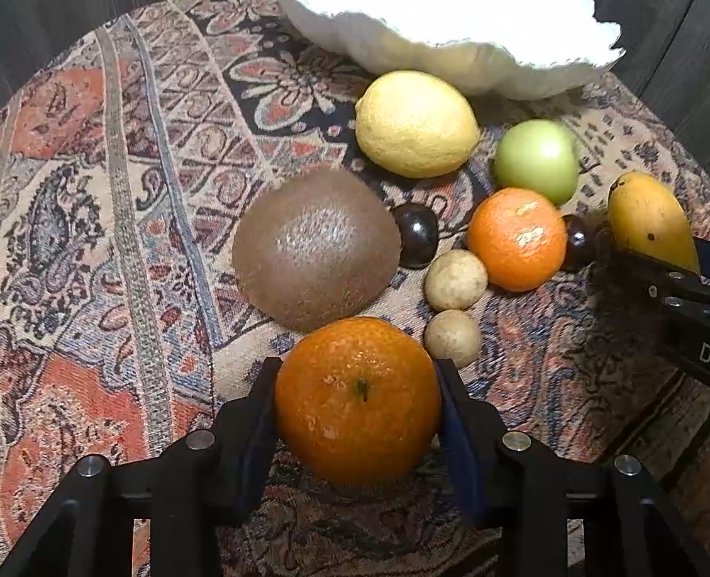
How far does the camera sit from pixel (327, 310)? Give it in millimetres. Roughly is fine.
139 millimetres

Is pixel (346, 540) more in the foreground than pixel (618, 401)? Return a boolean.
True

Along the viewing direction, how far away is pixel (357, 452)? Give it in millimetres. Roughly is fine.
87 millimetres

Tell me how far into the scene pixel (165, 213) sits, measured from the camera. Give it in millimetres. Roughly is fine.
180 millimetres

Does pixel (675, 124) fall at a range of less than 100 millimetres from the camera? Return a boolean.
False

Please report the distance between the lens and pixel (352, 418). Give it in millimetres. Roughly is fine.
88 millimetres

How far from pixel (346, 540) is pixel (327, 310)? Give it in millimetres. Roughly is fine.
88 millimetres

